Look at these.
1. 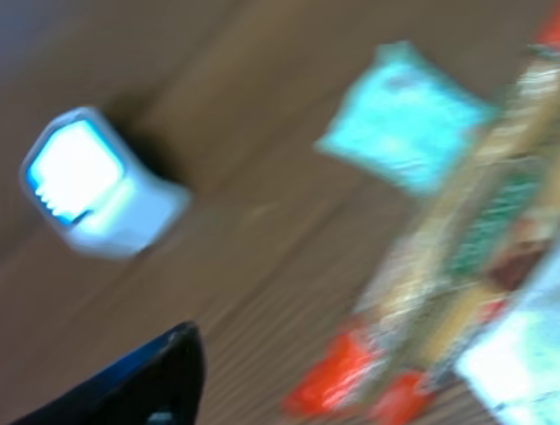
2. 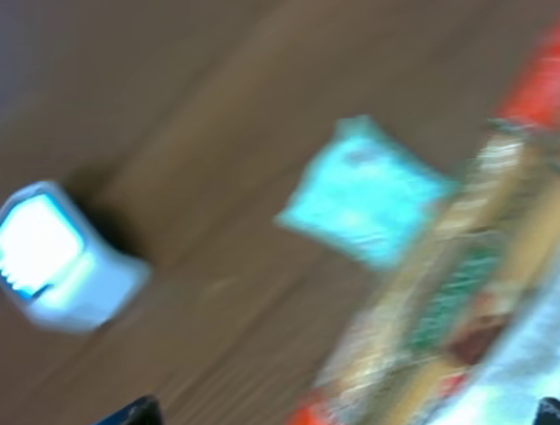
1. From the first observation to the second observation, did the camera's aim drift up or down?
Up.
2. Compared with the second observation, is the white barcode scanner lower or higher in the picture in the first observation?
Higher.
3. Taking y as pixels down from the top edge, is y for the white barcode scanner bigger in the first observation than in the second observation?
No.
